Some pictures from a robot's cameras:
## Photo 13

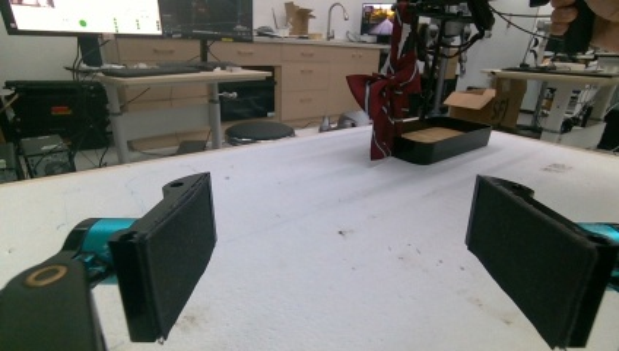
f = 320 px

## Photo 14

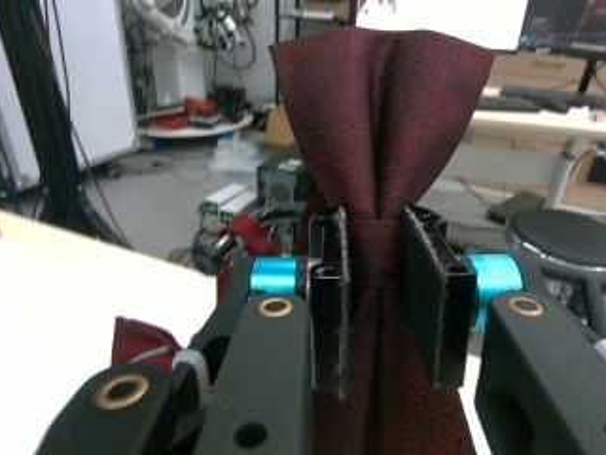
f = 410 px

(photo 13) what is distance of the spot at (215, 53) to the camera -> Roughly 2.37 metres.
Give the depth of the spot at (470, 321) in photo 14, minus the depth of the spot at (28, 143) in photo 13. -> -1.30 metres.
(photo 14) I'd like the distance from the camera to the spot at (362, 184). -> Roughly 0.10 metres.
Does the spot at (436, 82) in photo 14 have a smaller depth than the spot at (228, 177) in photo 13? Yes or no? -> Yes.
